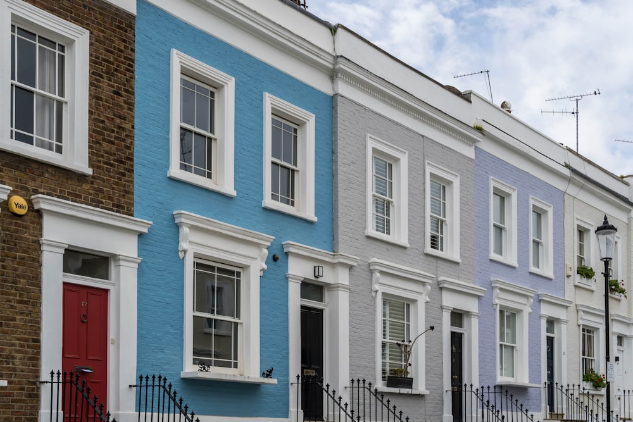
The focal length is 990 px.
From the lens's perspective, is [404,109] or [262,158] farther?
[404,109]

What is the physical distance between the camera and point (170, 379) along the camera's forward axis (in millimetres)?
13266

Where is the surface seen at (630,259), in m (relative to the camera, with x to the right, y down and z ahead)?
(8.81, 1.37, 27.78)

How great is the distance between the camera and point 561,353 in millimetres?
23562

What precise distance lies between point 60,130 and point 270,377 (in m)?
4.97

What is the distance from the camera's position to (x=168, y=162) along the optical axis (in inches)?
539

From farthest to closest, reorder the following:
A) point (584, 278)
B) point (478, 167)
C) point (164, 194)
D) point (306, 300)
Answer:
point (584, 278) > point (478, 167) > point (306, 300) > point (164, 194)

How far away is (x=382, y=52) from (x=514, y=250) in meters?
6.12

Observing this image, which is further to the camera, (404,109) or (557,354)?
(557,354)

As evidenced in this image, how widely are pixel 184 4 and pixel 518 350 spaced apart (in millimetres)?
11631

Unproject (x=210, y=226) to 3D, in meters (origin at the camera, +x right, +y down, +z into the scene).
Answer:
(-1.51, 0.23, 14.08)

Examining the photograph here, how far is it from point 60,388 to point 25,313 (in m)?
1.03

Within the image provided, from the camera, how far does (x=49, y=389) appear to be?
11.5 m

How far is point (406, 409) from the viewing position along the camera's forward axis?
1780 cm

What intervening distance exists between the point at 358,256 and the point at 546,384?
7.69 m

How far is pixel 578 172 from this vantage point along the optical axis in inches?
982

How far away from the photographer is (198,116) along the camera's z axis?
14609 mm

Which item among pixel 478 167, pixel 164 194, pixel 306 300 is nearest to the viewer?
pixel 164 194

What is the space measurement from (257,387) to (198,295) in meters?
1.77

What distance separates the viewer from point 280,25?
15.9 m

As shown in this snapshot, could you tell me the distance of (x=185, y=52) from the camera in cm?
1430

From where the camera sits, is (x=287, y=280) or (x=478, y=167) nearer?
(x=287, y=280)

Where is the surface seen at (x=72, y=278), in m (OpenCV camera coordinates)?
(-3.02, 0.83, 12.23)
